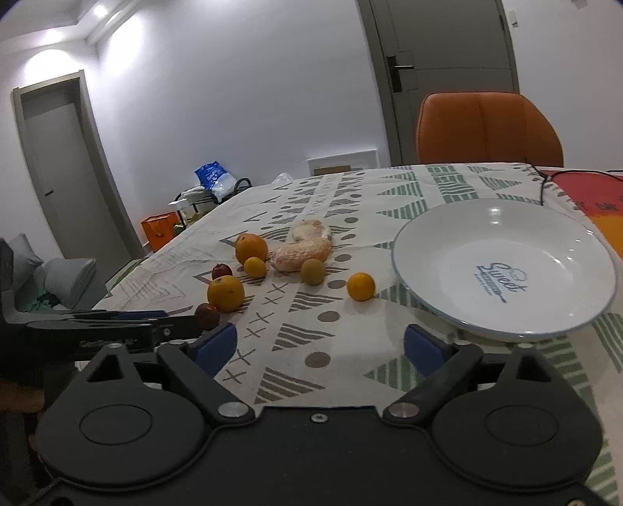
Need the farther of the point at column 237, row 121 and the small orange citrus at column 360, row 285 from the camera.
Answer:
The point at column 237, row 121.
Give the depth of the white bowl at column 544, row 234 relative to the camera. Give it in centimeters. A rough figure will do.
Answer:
Approx. 23 cm.
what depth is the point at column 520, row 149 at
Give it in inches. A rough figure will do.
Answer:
Approx. 26 in.
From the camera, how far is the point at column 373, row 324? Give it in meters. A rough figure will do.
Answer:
Approx. 0.22 m.
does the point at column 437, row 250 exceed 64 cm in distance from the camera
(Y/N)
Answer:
N.
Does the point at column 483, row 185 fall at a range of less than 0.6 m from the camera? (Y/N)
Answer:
Y.
